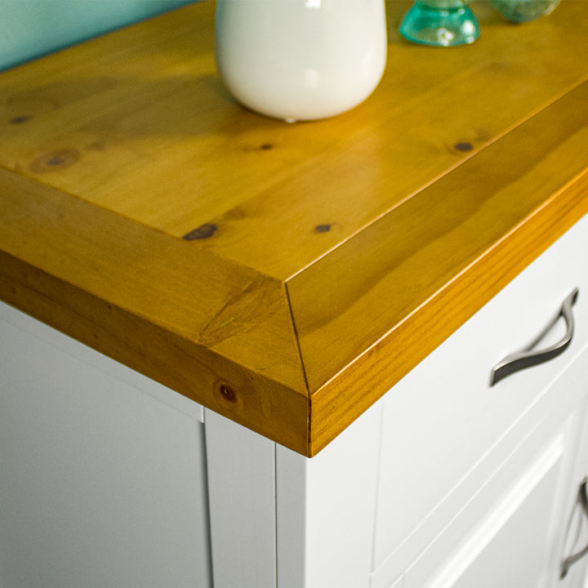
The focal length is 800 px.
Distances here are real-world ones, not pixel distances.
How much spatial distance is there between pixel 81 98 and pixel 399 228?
1.03ft

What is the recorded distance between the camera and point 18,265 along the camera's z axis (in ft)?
1.50

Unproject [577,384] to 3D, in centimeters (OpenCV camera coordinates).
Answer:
(28, 9, 80)

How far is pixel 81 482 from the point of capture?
1.85 feet

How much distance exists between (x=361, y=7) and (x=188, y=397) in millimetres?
323

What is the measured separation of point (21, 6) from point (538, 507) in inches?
27.7

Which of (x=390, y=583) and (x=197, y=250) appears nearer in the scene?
(x=197, y=250)

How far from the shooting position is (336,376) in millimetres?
365

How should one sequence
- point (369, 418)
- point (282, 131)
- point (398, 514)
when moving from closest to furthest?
point (369, 418) → point (398, 514) → point (282, 131)

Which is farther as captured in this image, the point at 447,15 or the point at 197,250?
the point at 447,15

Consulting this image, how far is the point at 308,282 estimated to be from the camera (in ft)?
1.42

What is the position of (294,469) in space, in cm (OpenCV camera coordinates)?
(0, 9, 40)

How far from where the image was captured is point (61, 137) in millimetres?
585

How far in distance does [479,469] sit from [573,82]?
1.10 ft

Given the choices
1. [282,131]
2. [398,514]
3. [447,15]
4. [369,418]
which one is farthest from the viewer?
[447,15]

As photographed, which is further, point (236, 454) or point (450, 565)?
point (450, 565)

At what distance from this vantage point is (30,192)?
51 cm

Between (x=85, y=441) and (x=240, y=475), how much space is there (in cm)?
15

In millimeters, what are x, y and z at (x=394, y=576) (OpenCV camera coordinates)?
(68, 191, 540)

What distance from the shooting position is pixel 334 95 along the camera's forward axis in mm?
589

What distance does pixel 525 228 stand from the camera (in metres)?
0.49

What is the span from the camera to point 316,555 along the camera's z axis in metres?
0.43

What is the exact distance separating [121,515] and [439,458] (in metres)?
0.22
